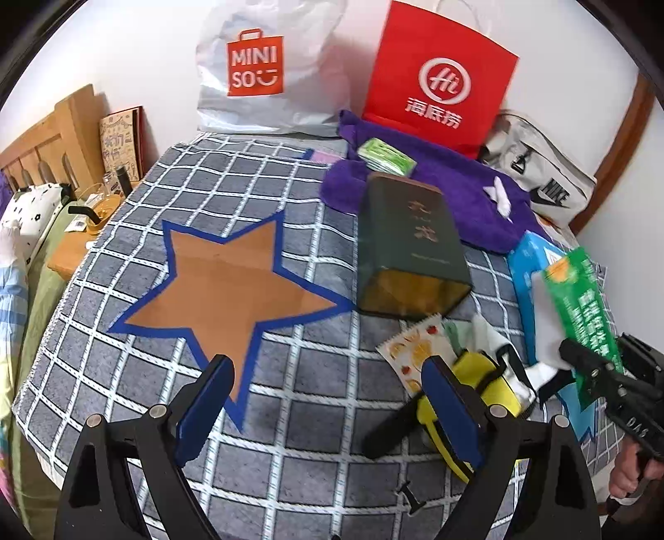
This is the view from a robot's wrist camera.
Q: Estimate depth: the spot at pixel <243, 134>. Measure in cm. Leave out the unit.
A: 34.0
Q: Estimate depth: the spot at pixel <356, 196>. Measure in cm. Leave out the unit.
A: 24.8
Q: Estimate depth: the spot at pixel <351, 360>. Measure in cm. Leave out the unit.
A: 18.0
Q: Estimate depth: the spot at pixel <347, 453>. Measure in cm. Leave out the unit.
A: 14.2
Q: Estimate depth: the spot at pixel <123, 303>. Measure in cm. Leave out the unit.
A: 16.2
